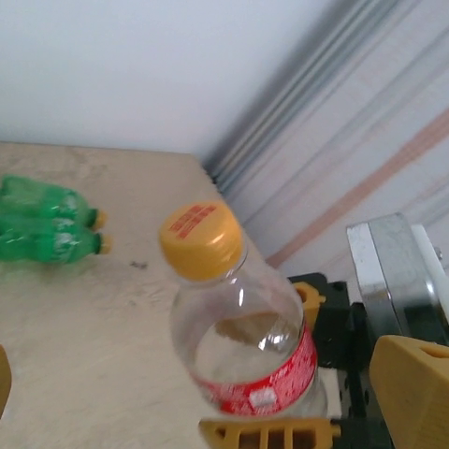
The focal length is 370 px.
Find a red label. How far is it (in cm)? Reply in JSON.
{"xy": [268, 395], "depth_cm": 15.3}
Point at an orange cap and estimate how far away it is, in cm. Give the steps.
Pixel: (200, 236)
Opposite edges: (164, 253), (239, 228)
Span in the image = sqrt((239 - 164)^2 + (253 - 228)^2) = 79 px
True span: about 3.0 cm
Depth = focal length * true span / span in the image = 370 * 3.0 / 79 = 14.1 cm
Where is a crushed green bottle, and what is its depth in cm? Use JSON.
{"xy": [21, 195], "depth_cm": 48.6}
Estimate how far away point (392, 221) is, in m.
0.148
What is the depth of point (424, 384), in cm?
7.3
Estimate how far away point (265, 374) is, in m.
0.149
